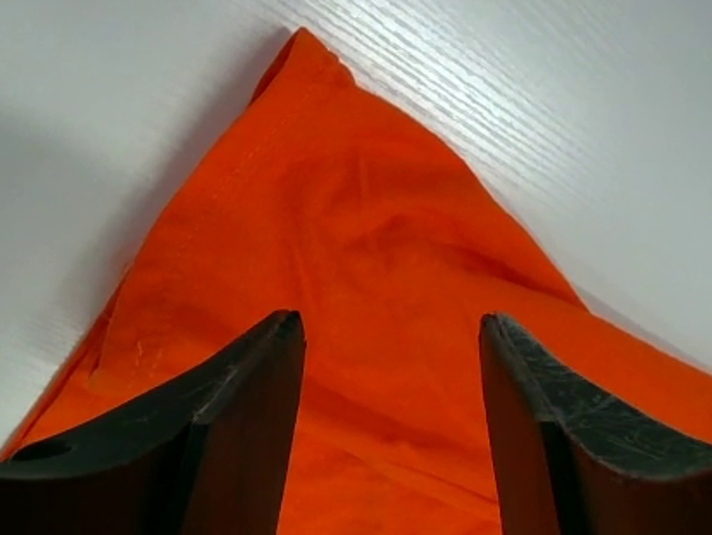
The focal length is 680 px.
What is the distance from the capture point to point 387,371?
11.19 inches

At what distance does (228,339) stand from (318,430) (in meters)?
0.060

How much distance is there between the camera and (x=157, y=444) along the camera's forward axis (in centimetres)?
7.8

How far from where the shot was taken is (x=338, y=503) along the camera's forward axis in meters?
0.304

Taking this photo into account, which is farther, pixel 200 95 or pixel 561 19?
pixel 561 19

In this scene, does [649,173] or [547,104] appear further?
[649,173]

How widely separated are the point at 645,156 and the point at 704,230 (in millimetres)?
59

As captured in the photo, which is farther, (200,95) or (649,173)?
(649,173)

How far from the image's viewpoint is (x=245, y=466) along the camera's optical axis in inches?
4.08

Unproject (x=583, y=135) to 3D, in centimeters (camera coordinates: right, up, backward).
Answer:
(9.8, 5.7, -28.2)

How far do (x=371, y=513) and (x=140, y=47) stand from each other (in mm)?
218

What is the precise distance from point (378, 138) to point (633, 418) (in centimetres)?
18.1

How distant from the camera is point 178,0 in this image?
0.220 meters

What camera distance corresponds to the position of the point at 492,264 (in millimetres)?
285

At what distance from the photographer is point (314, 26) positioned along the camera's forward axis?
235 mm

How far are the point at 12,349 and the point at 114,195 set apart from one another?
6.4 centimetres

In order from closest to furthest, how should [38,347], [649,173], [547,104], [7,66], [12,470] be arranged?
[12,470]
[7,66]
[38,347]
[547,104]
[649,173]

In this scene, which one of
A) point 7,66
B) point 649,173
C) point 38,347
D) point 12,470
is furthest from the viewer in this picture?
point 649,173

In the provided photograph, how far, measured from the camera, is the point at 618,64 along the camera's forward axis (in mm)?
276

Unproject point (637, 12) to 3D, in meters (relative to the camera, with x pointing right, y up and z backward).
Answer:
(0.118, 0.107, -0.271)

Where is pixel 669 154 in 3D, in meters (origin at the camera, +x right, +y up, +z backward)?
(0.146, 0.052, -0.300)

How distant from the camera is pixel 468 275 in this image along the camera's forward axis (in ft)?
0.920

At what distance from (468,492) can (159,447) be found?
27.1cm
